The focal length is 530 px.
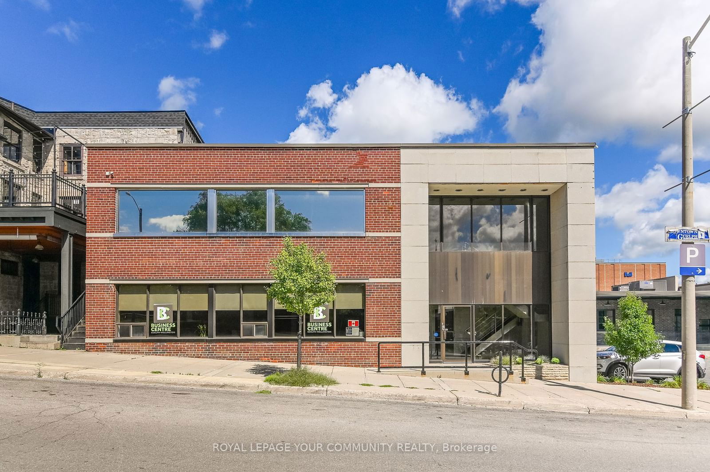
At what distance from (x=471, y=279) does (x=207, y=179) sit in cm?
927

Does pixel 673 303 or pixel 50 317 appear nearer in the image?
pixel 50 317

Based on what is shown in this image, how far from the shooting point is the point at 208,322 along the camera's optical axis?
16344 millimetres

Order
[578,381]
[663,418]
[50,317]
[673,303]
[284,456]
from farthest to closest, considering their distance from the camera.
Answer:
[673,303], [50,317], [578,381], [663,418], [284,456]

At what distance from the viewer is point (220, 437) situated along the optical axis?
771cm

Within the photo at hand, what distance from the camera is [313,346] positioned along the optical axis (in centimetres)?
1630

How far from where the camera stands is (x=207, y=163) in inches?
656

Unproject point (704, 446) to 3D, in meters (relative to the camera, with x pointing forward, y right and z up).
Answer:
(8.59, 5.71, -3.43)

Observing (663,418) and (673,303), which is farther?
(673,303)

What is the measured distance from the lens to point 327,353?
1628cm

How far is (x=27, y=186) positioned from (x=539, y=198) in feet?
58.3

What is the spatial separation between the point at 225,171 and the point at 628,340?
13.5m

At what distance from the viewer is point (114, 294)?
16.4m

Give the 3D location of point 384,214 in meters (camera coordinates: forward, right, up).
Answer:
(16.78, 0.94, 0.69)

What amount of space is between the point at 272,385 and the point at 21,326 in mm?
11200

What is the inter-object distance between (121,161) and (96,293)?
423cm

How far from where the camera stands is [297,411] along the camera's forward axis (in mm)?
9859

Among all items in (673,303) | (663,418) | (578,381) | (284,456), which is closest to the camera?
(284,456)

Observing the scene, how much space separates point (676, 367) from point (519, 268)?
21.7ft

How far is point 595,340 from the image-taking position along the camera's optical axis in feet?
53.5

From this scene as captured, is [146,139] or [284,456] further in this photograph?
[146,139]

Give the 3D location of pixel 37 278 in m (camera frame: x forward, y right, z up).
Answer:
(23.11, -13.94, -1.88)

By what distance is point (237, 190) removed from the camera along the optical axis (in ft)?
55.1
